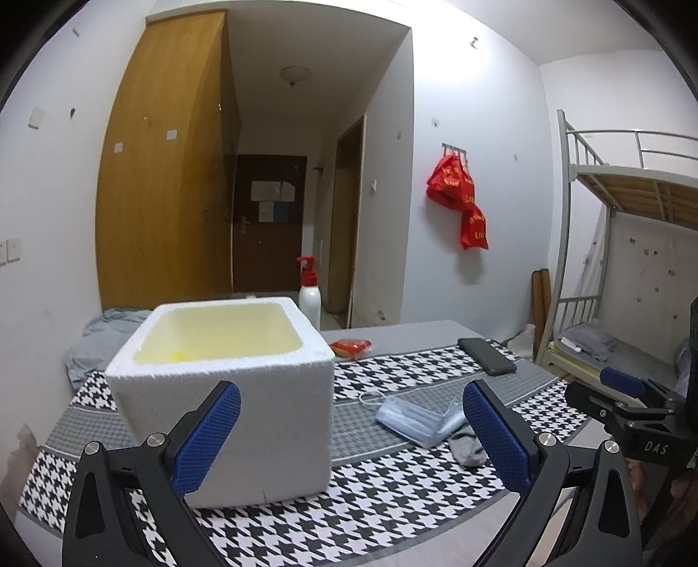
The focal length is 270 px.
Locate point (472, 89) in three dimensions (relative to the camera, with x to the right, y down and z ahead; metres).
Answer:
(0.870, -1.538, 1.319)

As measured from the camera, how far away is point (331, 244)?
9.637 ft

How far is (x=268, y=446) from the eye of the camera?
0.588 ft

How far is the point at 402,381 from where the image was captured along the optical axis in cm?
44.8

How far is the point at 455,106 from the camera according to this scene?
4.345 ft

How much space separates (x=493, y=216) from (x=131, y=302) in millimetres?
2395

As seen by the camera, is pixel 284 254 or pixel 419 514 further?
pixel 284 254

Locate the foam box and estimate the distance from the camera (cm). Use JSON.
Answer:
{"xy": [280, 421], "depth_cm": 17.8}

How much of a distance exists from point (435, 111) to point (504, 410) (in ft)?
5.909

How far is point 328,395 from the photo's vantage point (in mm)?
189

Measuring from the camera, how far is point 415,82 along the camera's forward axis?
1203 mm

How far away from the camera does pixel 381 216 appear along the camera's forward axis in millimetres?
1773

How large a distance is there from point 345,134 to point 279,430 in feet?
9.391

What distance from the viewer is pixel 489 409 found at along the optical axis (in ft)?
0.274

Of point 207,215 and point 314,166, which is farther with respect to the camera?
point 314,166

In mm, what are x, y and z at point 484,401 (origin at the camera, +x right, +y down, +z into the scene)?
(51, 37, 88)

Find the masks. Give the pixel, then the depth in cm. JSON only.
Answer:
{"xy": [416, 420], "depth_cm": 31.2}

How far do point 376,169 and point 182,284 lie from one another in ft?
5.003
